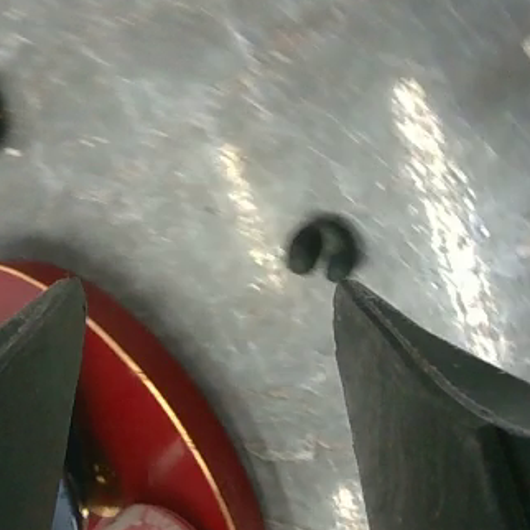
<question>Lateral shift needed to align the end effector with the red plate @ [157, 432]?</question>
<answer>My estimate is 3.0 cm left.</answer>
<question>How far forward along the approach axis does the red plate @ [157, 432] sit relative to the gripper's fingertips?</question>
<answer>Around 5.1 cm to go.</answer>
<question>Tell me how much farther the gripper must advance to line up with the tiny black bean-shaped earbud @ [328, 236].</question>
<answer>It's 6.4 cm.</answer>
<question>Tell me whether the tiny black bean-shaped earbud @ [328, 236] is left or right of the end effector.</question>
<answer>Right, no doubt.</answer>
